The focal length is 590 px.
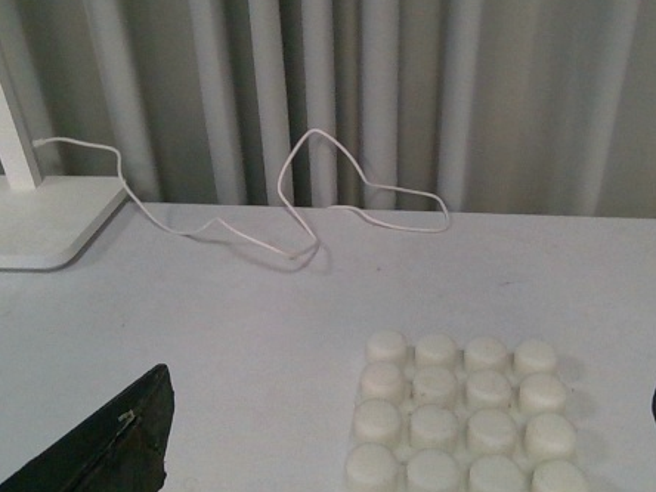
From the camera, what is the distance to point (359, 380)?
1.262ft

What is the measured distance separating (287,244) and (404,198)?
14.7cm

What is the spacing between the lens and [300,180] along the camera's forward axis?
614 millimetres

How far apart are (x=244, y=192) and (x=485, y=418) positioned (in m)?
0.398

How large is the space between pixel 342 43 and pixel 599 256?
0.994 ft

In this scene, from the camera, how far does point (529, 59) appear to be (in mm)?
545

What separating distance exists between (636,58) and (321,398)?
422 mm

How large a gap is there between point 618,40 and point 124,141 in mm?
486

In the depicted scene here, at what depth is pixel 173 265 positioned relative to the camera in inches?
20.22

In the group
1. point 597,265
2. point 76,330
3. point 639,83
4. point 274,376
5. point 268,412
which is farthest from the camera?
point 639,83

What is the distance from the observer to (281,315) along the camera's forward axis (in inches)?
17.62

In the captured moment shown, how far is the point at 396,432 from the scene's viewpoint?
1.090 ft

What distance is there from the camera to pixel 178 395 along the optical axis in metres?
0.379

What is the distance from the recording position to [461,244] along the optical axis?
53.2 cm

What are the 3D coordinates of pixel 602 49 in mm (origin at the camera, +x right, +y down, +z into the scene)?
(248, -178, 519)

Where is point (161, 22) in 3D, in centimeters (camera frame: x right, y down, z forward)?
(-16.3, -22.0, 58.5)

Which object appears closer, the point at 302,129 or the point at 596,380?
the point at 596,380

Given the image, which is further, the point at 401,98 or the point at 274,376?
the point at 401,98

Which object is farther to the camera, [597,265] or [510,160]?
[510,160]

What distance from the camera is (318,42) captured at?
53.5 cm

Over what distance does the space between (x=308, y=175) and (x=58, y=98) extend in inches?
11.13

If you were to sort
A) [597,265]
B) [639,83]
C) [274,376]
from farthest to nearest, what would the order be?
[639,83] > [597,265] > [274,376]

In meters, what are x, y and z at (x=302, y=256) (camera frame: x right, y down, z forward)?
(-0.022, 0.009, 0.519)
